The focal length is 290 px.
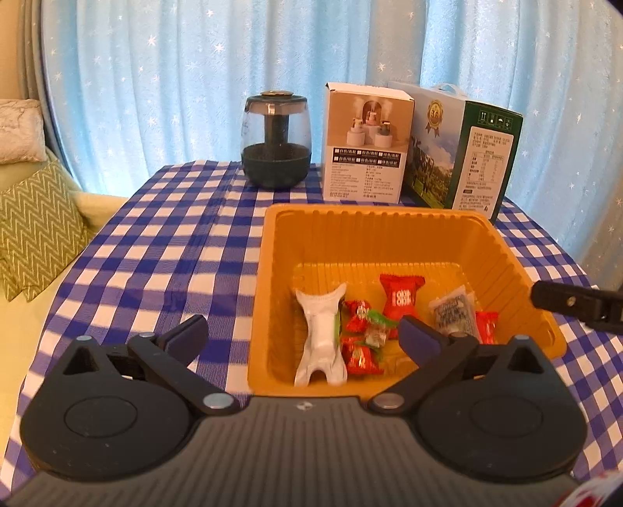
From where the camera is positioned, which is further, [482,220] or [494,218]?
[494,218]

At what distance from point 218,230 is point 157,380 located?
340 millimetres

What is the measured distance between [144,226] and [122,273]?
0.109 metres

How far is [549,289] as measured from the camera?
0.132 meters

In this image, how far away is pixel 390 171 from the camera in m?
0.453

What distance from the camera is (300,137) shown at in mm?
487

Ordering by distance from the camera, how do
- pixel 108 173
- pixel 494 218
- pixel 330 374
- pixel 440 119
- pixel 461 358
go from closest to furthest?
1. pixel 461 358
2. pixel 330 374
3. pixel 440 119
4. pixel 494 218
5. pixel 108 173

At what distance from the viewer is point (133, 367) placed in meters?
0.078

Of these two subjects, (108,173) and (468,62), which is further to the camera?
(108,173)

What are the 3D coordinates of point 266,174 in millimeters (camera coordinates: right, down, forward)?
(-63, -123, 485)

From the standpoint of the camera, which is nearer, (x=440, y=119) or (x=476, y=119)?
(x=476, y=119)

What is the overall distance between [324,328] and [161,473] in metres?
0.212

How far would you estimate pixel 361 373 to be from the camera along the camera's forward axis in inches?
8.90

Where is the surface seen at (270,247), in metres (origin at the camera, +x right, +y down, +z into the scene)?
(-0.030, 0.001, 0.260)

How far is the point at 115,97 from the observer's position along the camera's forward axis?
2.517ft

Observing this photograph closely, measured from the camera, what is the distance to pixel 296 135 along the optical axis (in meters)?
0.483

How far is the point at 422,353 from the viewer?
105mm

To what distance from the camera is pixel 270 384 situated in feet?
0.527

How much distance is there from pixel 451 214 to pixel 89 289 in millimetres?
453

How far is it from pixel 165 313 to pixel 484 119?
0.470 metres

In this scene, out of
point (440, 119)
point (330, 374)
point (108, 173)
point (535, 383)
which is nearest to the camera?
point (535, 383)

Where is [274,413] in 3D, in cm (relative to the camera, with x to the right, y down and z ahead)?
(-0.6, 3.6, 5.6)
